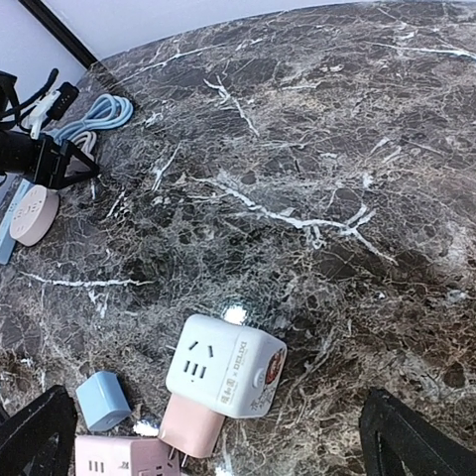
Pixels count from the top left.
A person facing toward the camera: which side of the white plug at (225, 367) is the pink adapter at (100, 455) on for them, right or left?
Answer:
Right.
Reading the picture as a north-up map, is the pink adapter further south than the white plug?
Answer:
Yes.
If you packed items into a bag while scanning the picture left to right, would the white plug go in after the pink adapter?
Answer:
Yes.
